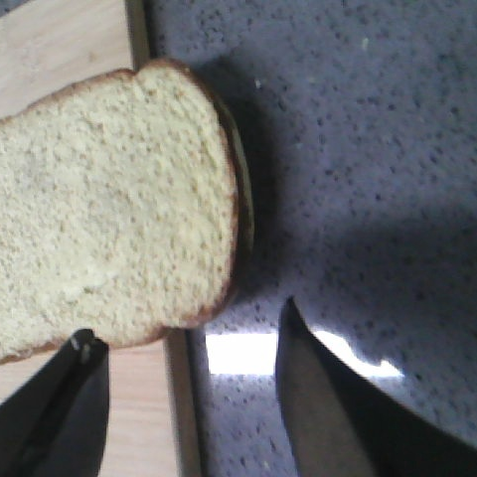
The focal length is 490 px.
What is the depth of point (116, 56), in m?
0.23
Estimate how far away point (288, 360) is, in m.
0.10
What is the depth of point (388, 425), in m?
0.07
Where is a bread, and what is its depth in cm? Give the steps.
Pixel: (103, 188)
Opposite edges: (88, 80), (124, 346)
Size in the image = √((124 - 88)² + (346 - 80)²) = 268 px
Physical size ≈ 11.2 cm
Depth = focal length × physical size / size in the image = 490 × 11.2 / 268 = 20.5 cm
